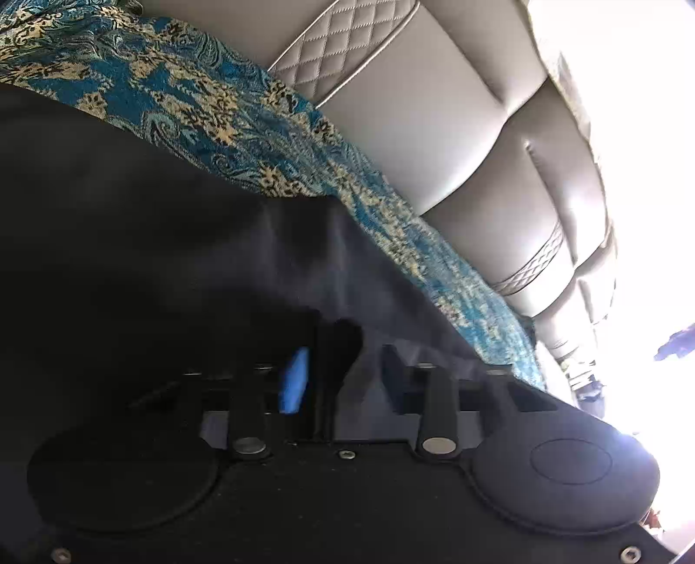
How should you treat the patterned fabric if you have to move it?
Grip it gently and lift it without tugging, so the woven pattern doesn't snag.
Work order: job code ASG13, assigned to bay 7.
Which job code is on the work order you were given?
ASG13
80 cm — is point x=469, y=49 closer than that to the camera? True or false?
True.
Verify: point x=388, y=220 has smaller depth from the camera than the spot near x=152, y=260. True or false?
False.
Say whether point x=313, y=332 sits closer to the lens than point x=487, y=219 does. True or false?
True.
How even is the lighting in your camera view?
It's uneven, with the right side blown out to white while the lower left is very dark.
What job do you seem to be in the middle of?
handling a black cloth
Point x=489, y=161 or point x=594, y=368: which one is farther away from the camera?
point x=594, y=368
